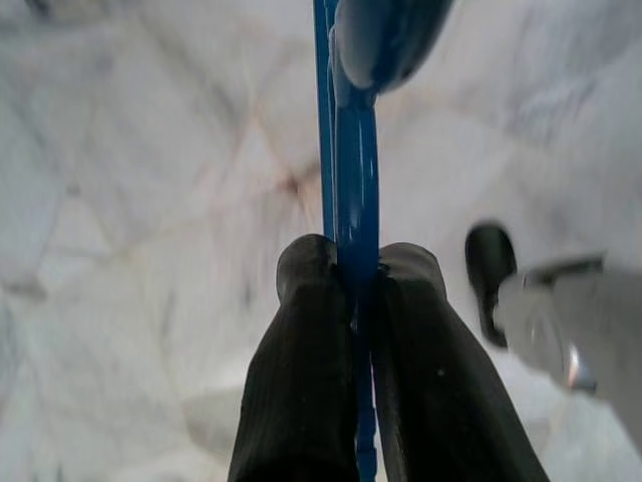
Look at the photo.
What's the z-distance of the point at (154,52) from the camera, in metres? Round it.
About 0.74 metres.
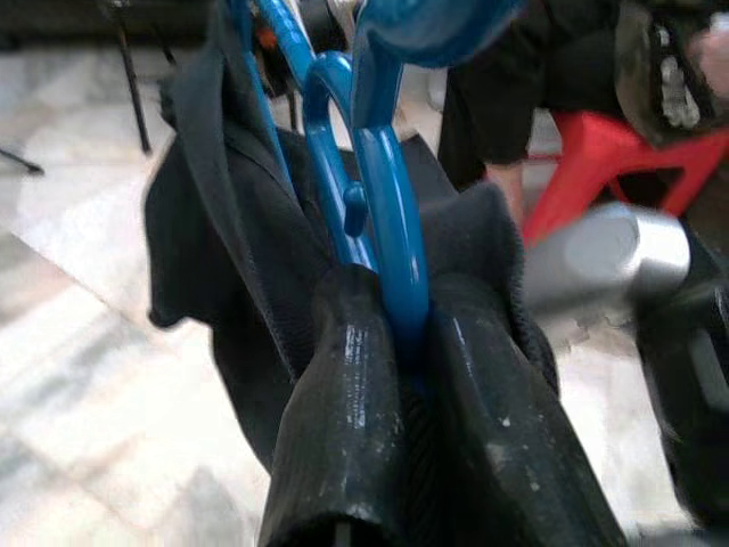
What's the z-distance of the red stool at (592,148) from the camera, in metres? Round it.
About 0.88 metres.
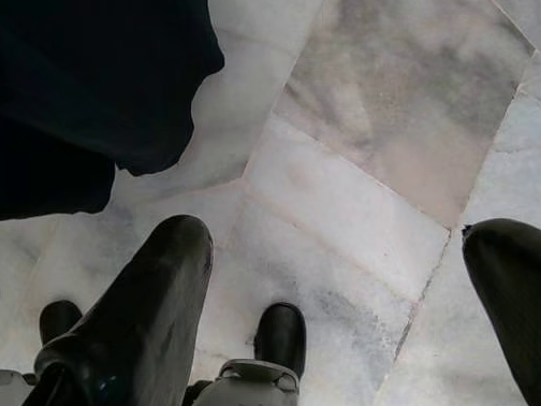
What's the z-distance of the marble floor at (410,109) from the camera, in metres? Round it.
About 0.62 metres.
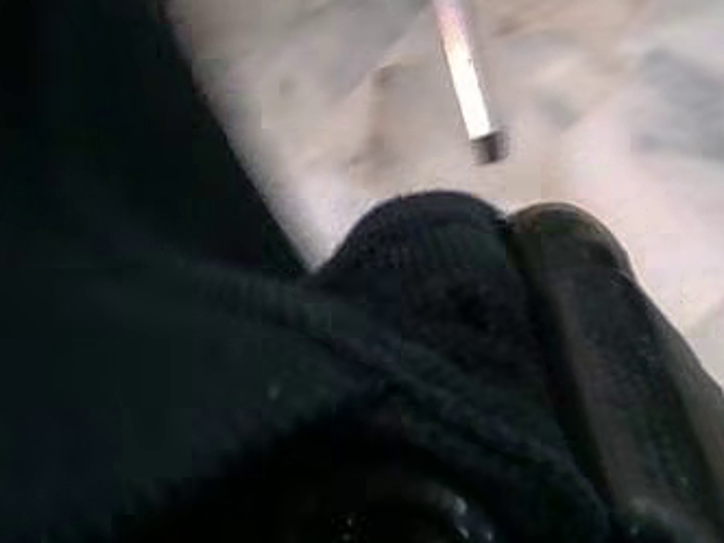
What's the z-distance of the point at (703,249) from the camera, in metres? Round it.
About 0.83 metres.
